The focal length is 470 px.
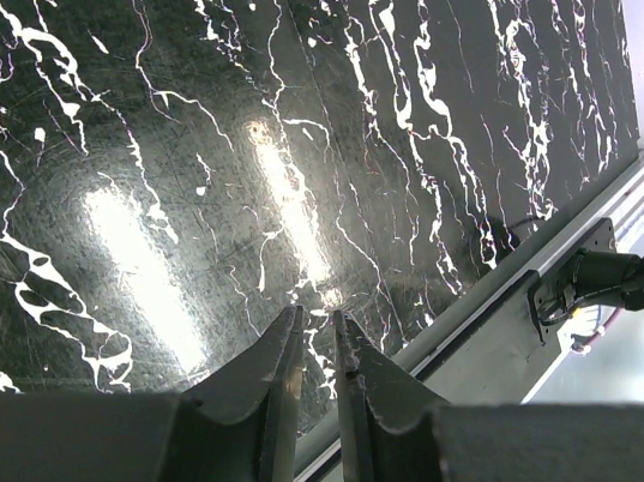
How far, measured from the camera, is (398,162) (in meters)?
0.391

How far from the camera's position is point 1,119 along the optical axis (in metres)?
0.232

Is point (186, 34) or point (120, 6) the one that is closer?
point (120, 6)

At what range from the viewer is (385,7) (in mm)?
375

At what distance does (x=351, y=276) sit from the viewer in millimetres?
367

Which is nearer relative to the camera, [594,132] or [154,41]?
[154,41]

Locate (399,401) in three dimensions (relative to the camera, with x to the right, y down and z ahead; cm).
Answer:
(1.2, 2.6, 7.3)

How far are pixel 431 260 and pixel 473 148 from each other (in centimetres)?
11.9

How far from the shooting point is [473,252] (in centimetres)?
45.5

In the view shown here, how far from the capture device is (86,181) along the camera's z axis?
255mm

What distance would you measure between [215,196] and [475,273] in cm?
27.8

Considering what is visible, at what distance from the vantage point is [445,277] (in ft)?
1.419

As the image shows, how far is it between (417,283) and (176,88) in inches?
9.86

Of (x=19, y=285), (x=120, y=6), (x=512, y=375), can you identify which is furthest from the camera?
(x=512, y=375)

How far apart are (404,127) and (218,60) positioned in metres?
0.166

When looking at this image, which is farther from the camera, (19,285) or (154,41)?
(154,41)

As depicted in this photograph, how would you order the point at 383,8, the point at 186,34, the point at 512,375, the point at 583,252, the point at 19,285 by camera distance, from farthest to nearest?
1. the point at 583,252
2. the point at 512,375
3. the point at 383,8
4. the point at 186,34
5. the point at 19,285

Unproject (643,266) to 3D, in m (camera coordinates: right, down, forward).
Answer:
(0.335, 0.027, 0.480)

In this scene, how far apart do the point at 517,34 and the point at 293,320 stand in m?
0.471

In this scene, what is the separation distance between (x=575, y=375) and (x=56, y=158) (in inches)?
24.23

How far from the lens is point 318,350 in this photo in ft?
1.153

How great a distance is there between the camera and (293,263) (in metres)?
0.335

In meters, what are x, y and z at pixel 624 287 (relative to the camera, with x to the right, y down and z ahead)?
(0.325, 0.050, 0.495)
